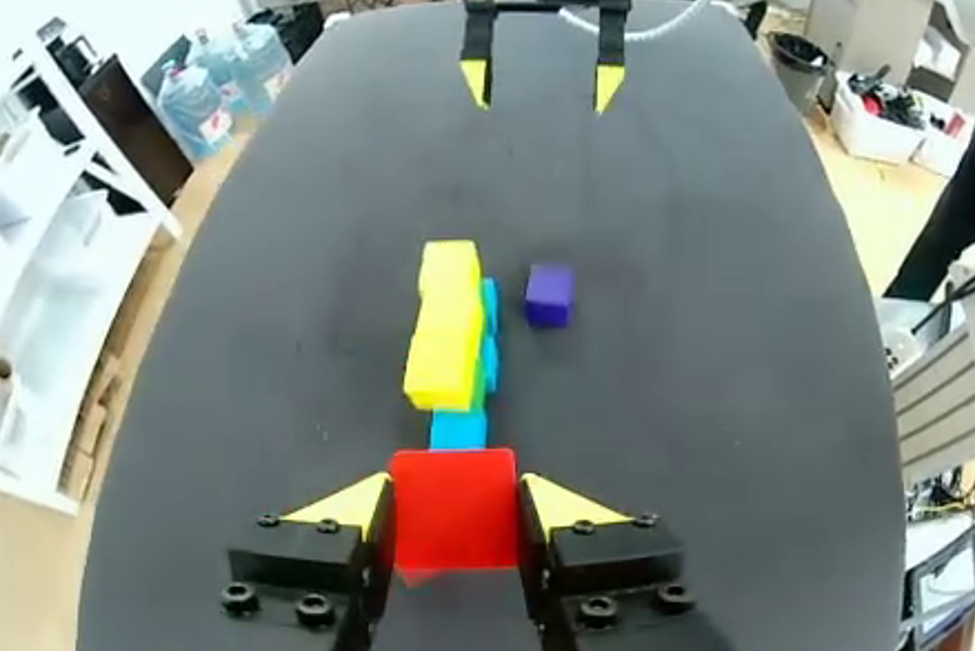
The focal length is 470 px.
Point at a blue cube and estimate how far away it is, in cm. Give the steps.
Location: (456, 427)
Endpoints: (431, 431), (487, 431)
Size in pixels = 487 - 431 = 56 px
True size ≈ 3.4 cm
Depth = focal length * true size / size in pixels = 470 * 3.4 / 56 = 28.5 cm
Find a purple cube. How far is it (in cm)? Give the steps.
Location: (549, 283)
Endpoints: (548, 265), (548, 325)
Size in pixels = 325 - 265 = 60 px
True size ≈ 4.3 cm
Depth = focal length * true size / size in pixels = 470 * 4.3 / 60 = 33.7 cm
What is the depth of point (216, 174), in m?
1.825
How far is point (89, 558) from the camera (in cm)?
28.9
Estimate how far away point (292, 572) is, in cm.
6.5
